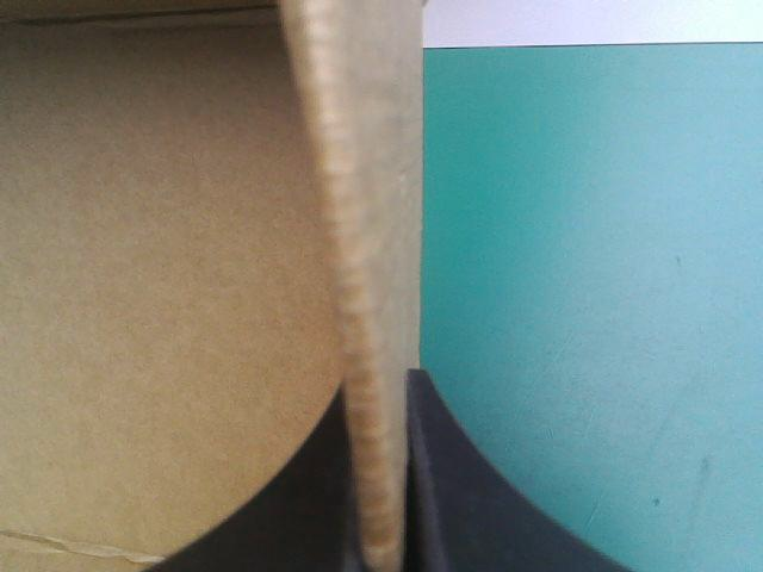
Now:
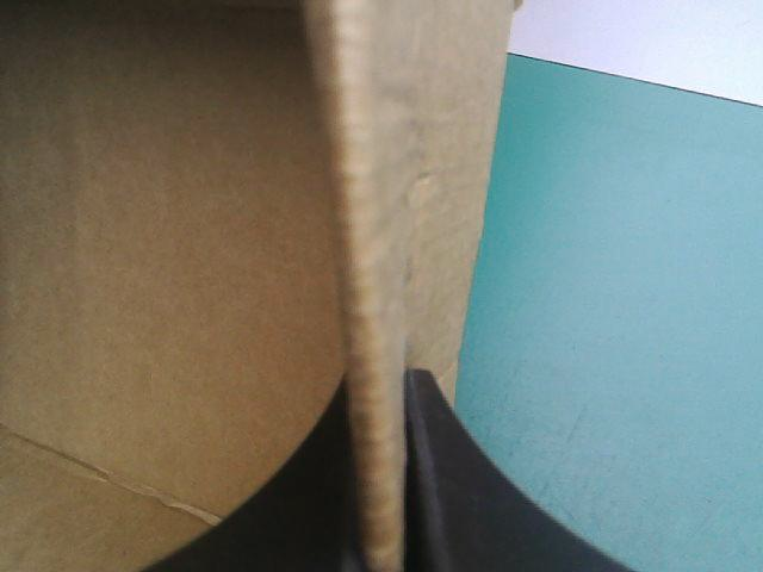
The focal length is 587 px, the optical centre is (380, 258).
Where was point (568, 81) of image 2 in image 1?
[450, 61]
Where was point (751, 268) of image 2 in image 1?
[587, 172]
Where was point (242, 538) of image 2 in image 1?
on the gripper
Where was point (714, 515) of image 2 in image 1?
[557, 356]
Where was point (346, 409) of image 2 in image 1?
on the gripper
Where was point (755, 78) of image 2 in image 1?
[594, 20]
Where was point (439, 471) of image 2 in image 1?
on the gripper
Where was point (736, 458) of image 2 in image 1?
[573, 313]
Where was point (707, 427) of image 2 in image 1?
[552, 296]
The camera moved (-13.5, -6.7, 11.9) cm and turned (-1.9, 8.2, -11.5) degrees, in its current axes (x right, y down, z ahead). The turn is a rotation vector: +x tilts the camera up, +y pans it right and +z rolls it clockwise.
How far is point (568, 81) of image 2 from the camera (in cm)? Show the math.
In image 1: (450, 61)
Lens distortion: small
With the camera's turn undone = (450, 61) rotated by (1.9, -8.2, 11.5) degrees = (406, 51)
Shift in x = 406 − 568 = -162 px
Pixels from centre = 406 − 380 = 26 px
Depth = (focal length × move right − pixels from centre × move ahead) ÷ shift = (587 × (-13.5) − 26 × 11.9) ÷ (-162) = (-7924.5 − 309.4) ÷ (-162) = -8233.9 ÷ (-162) = 50.8 cm
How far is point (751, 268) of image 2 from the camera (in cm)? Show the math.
In image 1: (587, 172)
Lens distortion: small
With the camera's turn undone = (587, 172) rotated by (1.9, -8.2, 11.5) degrees = (512, 189)
Shift in x = 512 − 751 = -239 px
Pixels from centre = 512 − 380 = 132 px
Depth = (focal length × move right − pixels from centre × move ahead) ÷ shift = (587 × (-13.5) − 132 × 11.9) ÷ (-239) = (-7924.5 − 1570.8) ÷ (-239) = -9495.3 ÷ (-239) = 39.7 cm
